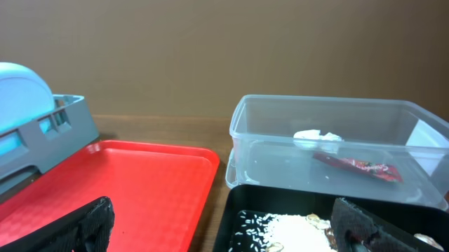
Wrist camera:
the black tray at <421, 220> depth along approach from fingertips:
0.13 metres.
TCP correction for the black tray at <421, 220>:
0.24 metres right, 0.15 metres down.
